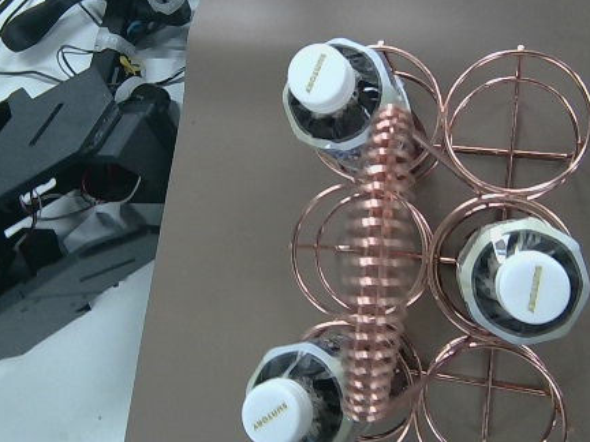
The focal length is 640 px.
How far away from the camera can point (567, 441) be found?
456 mm

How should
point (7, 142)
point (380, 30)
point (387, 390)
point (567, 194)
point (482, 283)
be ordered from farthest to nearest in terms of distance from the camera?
point (7, 142), point (380, 30), point (567, 194), point (387, 390), point (482, 283)

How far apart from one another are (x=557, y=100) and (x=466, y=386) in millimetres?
228

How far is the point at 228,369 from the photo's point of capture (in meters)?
0.533

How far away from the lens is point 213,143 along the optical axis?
549mm

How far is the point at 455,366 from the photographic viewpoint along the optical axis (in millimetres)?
482

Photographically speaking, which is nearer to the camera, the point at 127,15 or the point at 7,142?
the point at 7,142

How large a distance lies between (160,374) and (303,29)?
1.042ft

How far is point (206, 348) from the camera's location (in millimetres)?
539

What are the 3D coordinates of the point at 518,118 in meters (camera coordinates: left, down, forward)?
(-0.172, -0.079, 0.480)

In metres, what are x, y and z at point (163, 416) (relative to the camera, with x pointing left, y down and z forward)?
(0.111, 0.166, 0.546)

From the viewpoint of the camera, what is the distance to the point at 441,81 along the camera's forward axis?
0.498 meters

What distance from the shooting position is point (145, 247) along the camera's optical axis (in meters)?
0.587

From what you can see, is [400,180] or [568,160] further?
[568,160]

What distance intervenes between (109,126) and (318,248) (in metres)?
0.210

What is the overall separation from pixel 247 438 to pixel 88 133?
28.8cm

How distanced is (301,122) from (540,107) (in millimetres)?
239

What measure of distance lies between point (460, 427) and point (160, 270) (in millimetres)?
277

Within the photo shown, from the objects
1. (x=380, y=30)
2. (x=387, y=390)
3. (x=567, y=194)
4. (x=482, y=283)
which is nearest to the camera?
(x=482, y=283)

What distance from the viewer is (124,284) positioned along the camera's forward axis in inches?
26.68

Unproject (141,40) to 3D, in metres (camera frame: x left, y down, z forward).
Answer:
(0.164, -0.193, 0.681)

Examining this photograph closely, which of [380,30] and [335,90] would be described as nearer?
[335,90]

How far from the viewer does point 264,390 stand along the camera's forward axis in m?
0.304
